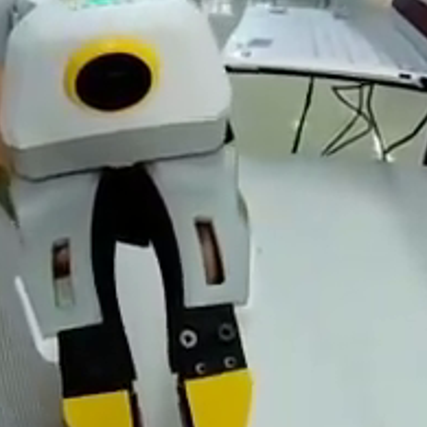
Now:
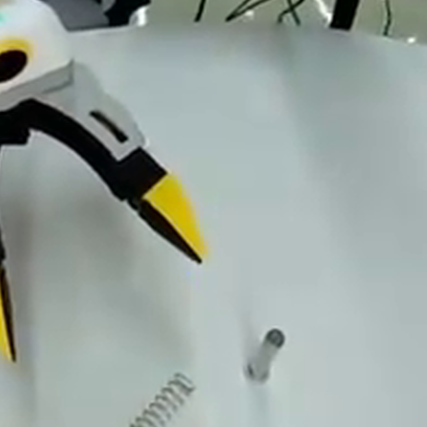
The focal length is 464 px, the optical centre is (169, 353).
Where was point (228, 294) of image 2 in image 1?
out of view
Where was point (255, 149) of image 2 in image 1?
[378, 286]
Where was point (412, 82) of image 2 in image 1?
out of view
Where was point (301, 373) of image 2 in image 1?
out of view
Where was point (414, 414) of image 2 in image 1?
out of view
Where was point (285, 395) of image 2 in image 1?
out of view
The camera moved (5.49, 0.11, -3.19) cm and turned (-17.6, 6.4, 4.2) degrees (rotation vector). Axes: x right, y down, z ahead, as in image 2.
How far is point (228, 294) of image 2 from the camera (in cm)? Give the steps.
Match in image 1: out of view, so can't triangulate
Estimated depth ~ 33.0 cm
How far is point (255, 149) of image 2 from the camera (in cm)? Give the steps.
Match in image 1: (378, 286)
Lens distortion: too large to triangulate
Estimated depth ~ 38.6 cm
